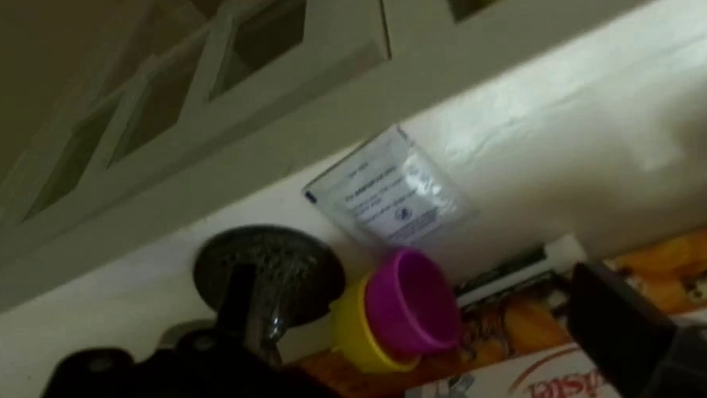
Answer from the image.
Prompt: distance the foil packet at (388, 191) and the yellow cup at (366, 329)
Report lengths in inches. Number only.
Response: 3.0

Prompt: Tell me how far into the scene the surface at (117, 93) sits, measured from the camera. Report lengths in inches. Number only.
Response: 26.5

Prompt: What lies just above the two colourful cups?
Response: a small white packet with printed text

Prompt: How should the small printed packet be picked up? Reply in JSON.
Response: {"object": "printed packet", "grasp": "pinch by an edge", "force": "gentle", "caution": "avoid tearing it"}

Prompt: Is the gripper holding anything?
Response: The gripper does not appear to be holding anything.

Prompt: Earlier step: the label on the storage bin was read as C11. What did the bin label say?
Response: C11

Prompt: How far does the camera sit from the yellow cup at (366, 329) (inches)? Number only.
Response: 12.4

